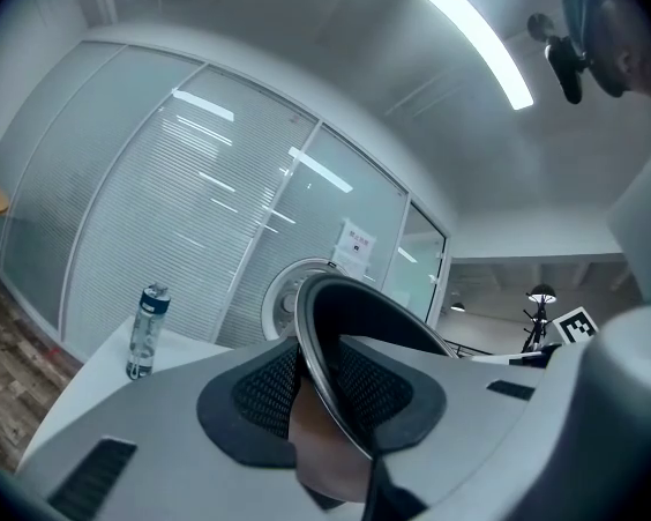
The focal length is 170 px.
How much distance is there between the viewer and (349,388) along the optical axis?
9.3cm

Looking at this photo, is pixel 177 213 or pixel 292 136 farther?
pixel 292 136

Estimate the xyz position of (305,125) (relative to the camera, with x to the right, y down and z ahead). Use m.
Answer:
(-0.149, -1.050, 1.135)

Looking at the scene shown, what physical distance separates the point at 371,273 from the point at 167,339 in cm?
135.4

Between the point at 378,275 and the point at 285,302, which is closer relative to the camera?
the point at 285,302

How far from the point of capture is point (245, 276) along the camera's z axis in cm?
98.4

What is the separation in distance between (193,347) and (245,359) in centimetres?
72.6

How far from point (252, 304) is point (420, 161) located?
7.475 ft

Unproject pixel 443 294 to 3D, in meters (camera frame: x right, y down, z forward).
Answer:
(1.464, 0.426, 1.938)

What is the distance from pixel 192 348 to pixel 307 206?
40.34 inches

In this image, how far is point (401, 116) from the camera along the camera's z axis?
59.48 inches

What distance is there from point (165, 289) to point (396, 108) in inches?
87.92

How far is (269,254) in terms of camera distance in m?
1.050

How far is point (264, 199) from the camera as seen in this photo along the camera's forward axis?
1022 millimetres

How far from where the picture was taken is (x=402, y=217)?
158.9cm

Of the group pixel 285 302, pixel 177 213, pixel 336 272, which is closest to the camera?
pixel 285 302

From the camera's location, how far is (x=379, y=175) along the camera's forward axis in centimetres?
146.4

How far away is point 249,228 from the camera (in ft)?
3.239

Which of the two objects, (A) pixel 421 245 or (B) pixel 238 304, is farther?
(A) pixel 421 245

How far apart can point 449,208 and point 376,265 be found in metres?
1.569

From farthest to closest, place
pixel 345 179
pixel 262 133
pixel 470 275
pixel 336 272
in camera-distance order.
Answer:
pixel 470 275, pixel 345 179, pixel 262 133, pixel 336 272

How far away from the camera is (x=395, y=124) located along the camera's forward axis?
1.560 metres

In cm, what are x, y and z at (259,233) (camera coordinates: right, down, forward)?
(-40.4, -16.0, 101.2)
